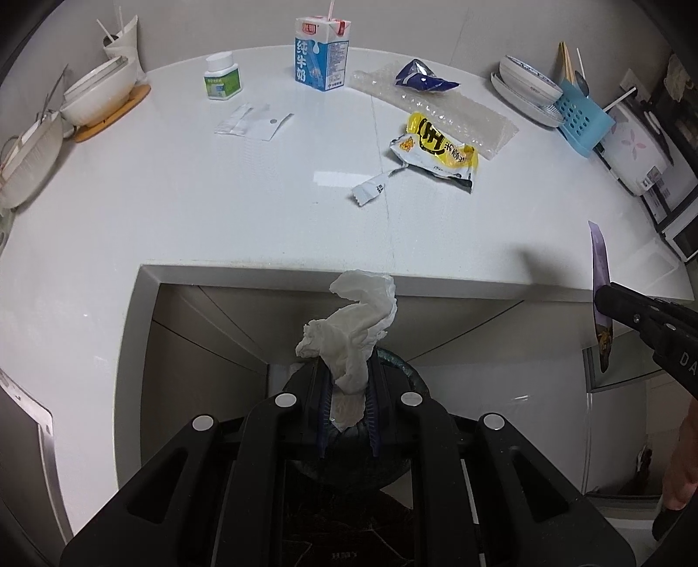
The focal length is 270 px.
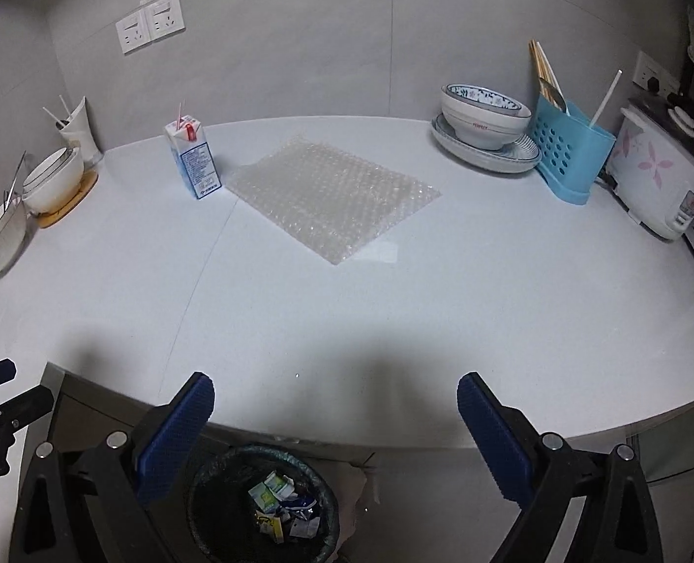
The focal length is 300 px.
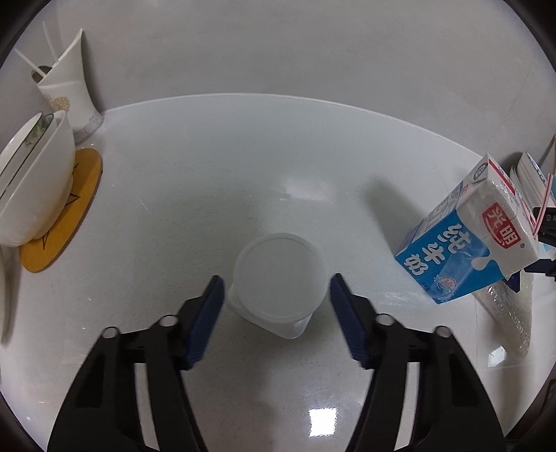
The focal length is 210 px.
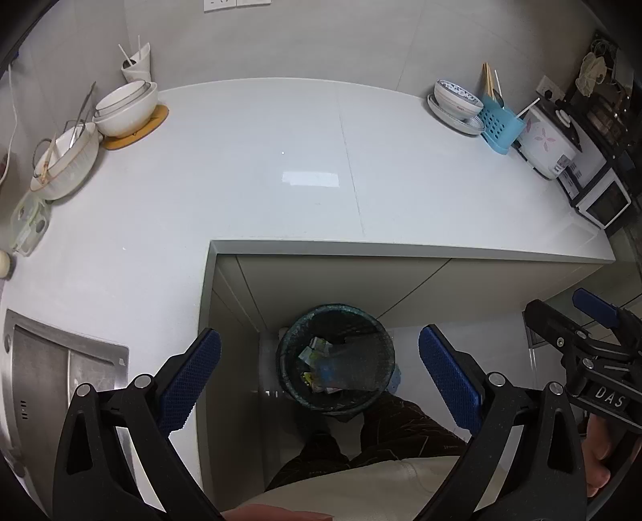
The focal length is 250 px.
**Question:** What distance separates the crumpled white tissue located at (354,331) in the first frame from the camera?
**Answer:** 4.0 inches

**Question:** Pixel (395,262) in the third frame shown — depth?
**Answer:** 6.2 inches

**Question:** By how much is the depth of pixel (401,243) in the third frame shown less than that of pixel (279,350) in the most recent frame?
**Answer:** 15.8 inches

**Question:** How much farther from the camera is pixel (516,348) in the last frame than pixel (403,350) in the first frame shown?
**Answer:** 22.0 inches

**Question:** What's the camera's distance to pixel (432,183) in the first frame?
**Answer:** 9.3 inches

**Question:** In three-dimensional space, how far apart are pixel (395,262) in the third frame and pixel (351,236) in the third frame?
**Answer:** 1.8 inches

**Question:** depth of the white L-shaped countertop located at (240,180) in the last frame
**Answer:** 14.0 inches

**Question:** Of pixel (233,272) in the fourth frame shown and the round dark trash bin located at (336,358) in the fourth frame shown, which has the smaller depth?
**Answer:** pixel (233,272) in the fourth frame shown

